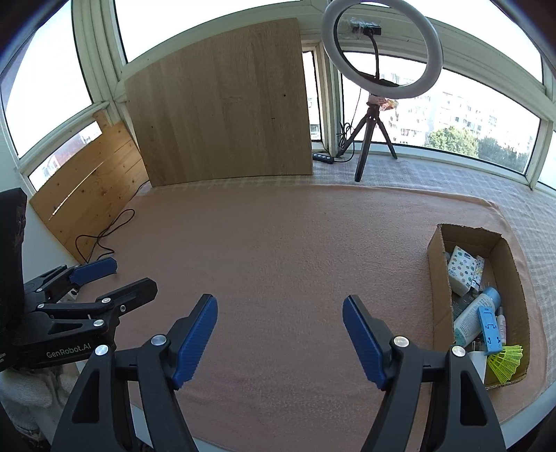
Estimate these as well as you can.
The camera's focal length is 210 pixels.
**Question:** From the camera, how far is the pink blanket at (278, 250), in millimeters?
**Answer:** Roughly 378 mm.

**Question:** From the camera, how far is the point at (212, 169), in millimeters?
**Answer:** Roughly 569 mm.

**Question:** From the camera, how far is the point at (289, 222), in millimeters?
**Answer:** Roughly 420 mm.

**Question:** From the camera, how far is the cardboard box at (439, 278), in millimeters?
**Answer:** Roughly 250 mm.

